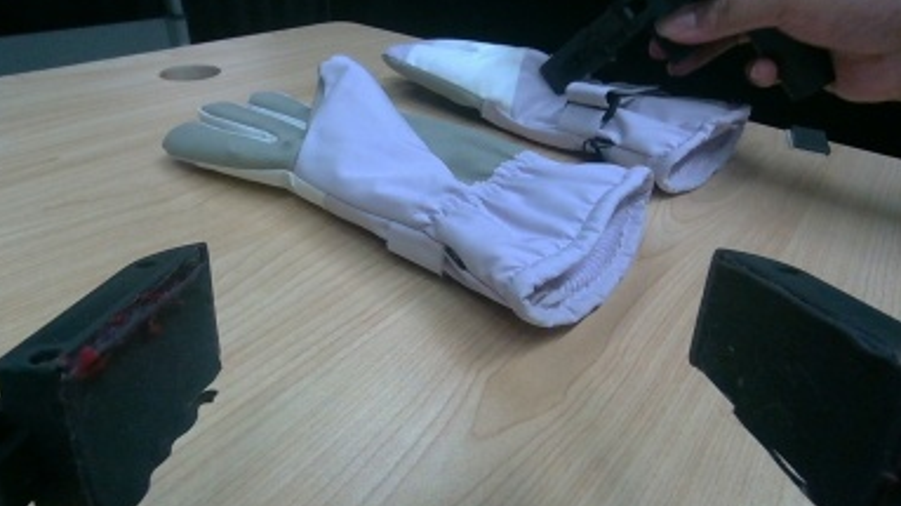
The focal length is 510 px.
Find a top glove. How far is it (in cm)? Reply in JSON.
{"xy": [655, 130], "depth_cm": 28.5}
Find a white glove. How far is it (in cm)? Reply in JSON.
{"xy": [530, 231], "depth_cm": 19.5}
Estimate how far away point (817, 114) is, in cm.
38.7
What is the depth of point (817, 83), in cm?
27.0
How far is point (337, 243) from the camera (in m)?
0.233
